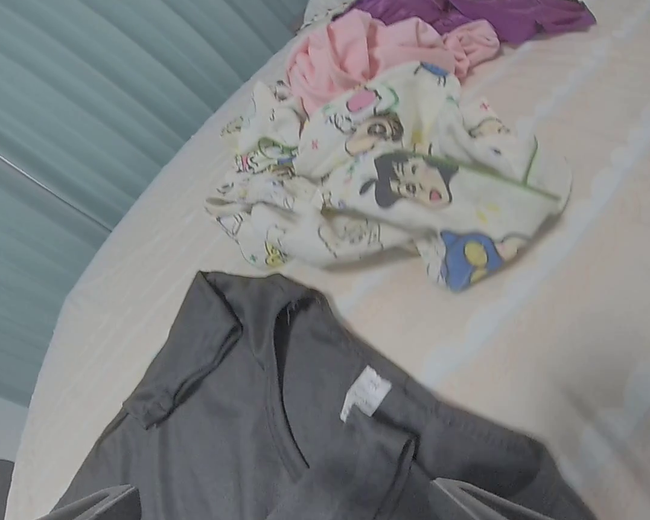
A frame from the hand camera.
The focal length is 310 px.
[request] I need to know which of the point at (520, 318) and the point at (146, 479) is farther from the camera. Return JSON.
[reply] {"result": "point at (146, 479)"}
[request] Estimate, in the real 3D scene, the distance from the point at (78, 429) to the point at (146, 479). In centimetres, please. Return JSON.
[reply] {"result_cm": 27.2}
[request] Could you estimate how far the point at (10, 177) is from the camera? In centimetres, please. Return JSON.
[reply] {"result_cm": 109.2}
